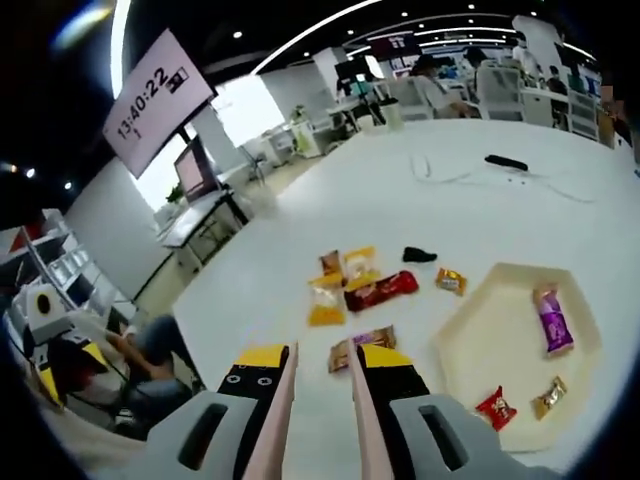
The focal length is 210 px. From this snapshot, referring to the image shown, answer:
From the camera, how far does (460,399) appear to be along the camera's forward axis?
0.422 ft

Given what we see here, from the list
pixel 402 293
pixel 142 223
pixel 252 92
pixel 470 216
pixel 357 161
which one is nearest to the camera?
pixel 402 293

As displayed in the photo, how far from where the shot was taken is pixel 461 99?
60.39 inches

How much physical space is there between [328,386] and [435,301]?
15.9 centimetres

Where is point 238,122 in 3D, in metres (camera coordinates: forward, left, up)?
(3.994, 1.971, 2.898)

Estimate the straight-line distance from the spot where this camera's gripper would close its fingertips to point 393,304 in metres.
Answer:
0.143

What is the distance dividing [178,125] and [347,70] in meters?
3.684

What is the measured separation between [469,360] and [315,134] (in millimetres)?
3817

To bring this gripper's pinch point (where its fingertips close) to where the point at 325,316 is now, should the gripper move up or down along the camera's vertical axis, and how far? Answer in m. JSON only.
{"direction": "down", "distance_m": 0.035}

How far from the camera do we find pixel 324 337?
25.4 cm

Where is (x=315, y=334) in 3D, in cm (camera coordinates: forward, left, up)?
(26.2, 1.1, -11.4)

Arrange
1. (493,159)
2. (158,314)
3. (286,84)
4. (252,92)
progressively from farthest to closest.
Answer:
1. (286,84)
2. (252,92)
3. (158,314)
4. (493,159)

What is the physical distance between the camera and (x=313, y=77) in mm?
4689

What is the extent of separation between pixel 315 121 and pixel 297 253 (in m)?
3.552

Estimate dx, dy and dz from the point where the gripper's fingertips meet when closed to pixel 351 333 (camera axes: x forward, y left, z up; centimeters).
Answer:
(11.6, -2.3, -5.0)

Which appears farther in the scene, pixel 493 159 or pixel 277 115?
pixel 277 115

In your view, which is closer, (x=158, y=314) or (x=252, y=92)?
(x=158, y=314)

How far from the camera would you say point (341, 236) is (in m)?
0.395

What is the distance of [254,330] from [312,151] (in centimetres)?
384.1

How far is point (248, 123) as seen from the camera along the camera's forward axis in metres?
4.140

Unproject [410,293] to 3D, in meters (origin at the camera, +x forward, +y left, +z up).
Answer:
(0.248, -0.110, -0.058)

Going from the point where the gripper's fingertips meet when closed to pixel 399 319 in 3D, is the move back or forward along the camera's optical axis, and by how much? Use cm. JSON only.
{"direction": "forward", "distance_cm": 10.2}

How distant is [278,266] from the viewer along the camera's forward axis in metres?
0.407

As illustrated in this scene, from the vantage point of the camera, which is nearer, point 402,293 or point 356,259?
point 402,293

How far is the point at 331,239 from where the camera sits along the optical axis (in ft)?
1.317

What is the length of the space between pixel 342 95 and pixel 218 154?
2.879m

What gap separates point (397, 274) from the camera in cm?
26.5
